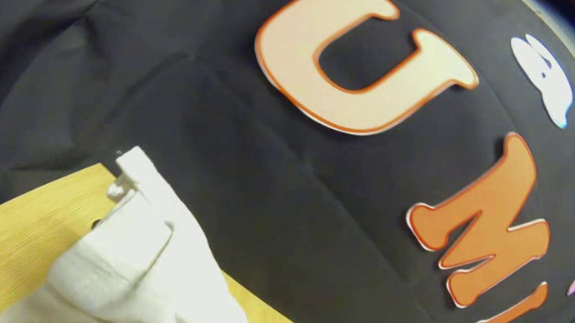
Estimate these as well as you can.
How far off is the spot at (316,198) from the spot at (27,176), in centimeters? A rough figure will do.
approximately 58 cm
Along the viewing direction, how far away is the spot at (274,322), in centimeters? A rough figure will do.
approximately 52 cm
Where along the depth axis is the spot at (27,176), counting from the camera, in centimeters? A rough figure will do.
approximately 33 cm
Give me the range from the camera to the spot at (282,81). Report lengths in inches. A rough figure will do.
approximately 15 in
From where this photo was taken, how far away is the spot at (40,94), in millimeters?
approximately 320 mm
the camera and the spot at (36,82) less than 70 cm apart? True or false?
true
